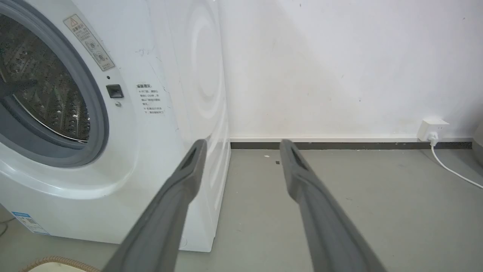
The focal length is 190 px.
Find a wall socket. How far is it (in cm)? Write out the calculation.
Pixel: (433, 125)
Edges: (421, 125), (442, 134)
Size in pixels = √((442 − 421)² + (134 − 125)²) = 23 px
Actual size ≈ 10.0 cm
Depth = focal length × actual size / size in pixels = 190 × 10.0 / 23 = 82.6 cm
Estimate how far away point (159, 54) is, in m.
0.241
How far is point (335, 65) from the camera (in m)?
0.710
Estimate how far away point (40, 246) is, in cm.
55.9
